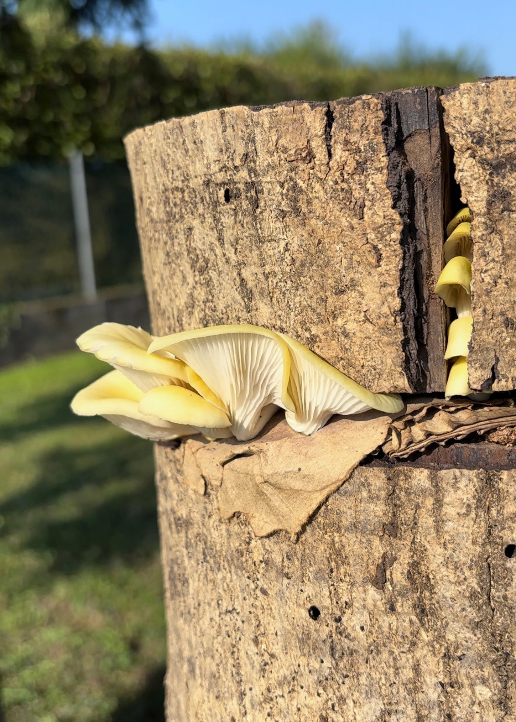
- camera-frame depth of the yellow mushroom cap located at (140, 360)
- About 57.4 cm.
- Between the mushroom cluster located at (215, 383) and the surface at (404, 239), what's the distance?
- About 15.1 cm.
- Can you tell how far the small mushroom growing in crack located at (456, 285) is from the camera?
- About 56.5 cm.
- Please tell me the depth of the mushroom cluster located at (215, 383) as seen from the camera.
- About 58.7 cm.
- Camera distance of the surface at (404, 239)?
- About 54.3 cm.
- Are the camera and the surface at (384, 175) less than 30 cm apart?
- No.
